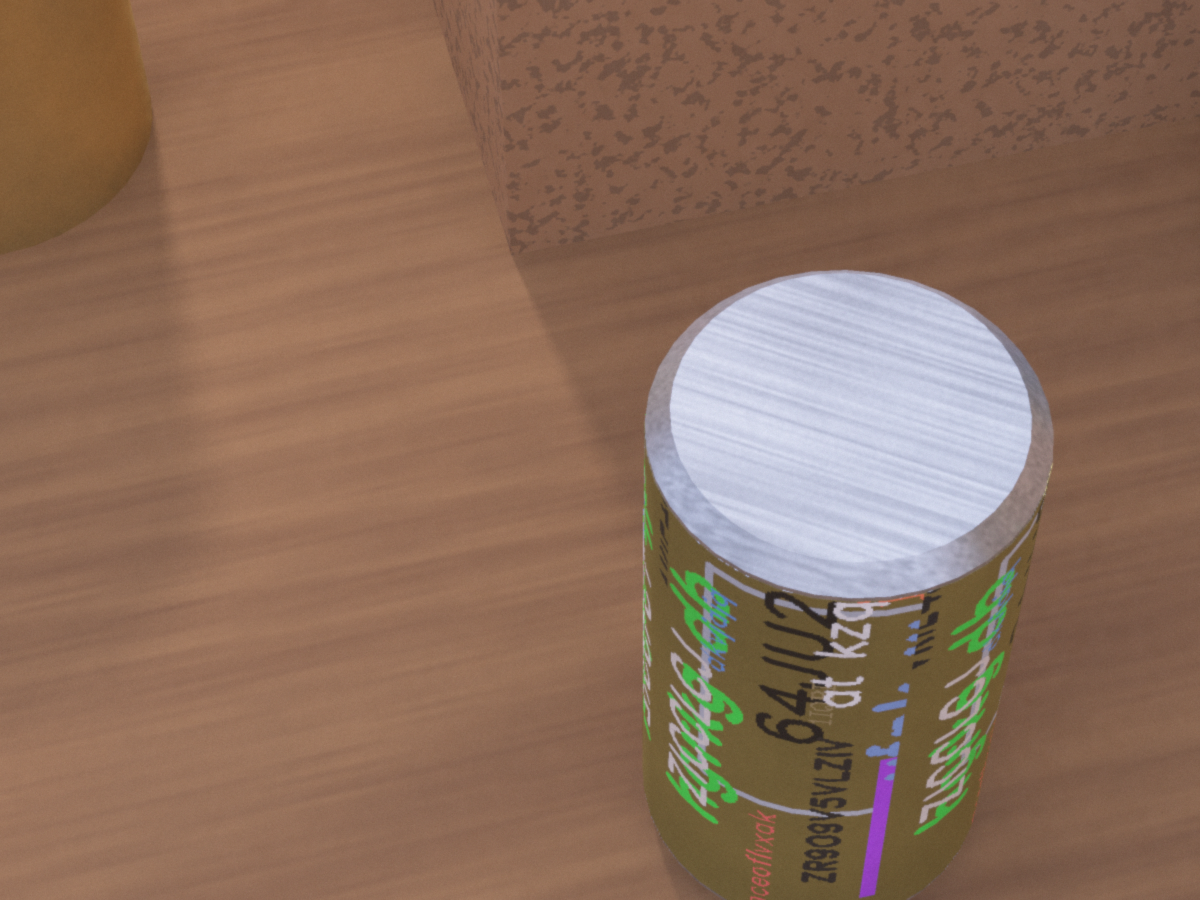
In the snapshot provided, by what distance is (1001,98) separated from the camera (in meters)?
0.599

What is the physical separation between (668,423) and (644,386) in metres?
0.158

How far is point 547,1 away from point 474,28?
4.4 centimetres

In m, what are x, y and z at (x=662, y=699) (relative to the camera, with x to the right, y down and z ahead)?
(0.011, 0.044, 0.465)

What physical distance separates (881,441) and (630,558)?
0.141 meters

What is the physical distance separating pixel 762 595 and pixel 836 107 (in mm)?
206

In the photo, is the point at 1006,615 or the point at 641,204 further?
the point at 641,204

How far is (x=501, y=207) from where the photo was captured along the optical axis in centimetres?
59.8

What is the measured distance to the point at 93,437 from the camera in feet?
1.870

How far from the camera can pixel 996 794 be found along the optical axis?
1.693 ft

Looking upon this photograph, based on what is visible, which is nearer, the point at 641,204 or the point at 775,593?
the point at 775,593

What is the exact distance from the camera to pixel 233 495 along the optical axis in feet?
1.838

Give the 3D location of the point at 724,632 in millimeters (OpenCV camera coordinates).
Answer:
(20, 30, 424)

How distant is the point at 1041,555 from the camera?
1.801 feet

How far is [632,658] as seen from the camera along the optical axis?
0.535 m

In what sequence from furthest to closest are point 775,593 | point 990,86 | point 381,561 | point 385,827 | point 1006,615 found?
point 990,86, point 381,561, point 385,827, point 1006,615, point 775,593

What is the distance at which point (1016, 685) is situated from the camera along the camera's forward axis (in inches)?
20.89
